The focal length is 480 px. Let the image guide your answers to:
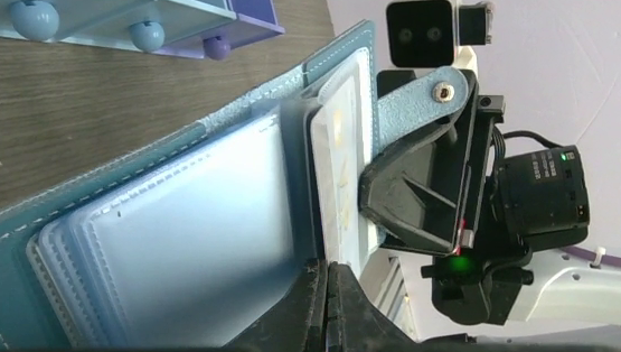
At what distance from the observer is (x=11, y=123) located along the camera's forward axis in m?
0.245

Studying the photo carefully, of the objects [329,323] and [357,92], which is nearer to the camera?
[329,323]

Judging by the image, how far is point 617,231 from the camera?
700 mm

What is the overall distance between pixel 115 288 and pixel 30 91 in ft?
0.673

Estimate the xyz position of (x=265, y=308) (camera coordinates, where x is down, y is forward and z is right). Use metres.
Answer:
(0.039, 0.140, -0.013)

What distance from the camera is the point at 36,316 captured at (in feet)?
0.292

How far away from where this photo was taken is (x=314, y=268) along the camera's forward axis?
0.433ft

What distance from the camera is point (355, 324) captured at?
8.9 cm

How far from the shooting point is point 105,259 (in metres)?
0.093

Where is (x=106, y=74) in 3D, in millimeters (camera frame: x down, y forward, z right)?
(-62, 309, -126)

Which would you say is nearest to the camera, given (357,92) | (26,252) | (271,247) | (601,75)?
(26,252)

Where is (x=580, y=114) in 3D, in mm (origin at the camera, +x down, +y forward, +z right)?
(-88, 683, 390)

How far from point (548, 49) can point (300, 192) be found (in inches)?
25.87

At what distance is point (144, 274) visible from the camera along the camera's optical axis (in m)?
0.102

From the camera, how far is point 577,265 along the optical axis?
35.6cm

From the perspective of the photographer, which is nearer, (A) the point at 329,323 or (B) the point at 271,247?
(A) the point at 329,323

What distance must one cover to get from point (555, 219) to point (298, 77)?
23.0cm

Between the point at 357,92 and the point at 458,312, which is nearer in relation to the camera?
the point at 357,92

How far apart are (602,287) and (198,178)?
0.347 meters

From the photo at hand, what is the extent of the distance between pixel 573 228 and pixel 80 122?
31.3 centimetres

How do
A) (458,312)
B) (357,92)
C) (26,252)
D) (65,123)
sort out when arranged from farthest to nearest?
(458,312) > (65,123) > (357,92) > (26,252)

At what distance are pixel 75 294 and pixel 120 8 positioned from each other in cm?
19.6

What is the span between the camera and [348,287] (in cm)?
11.4
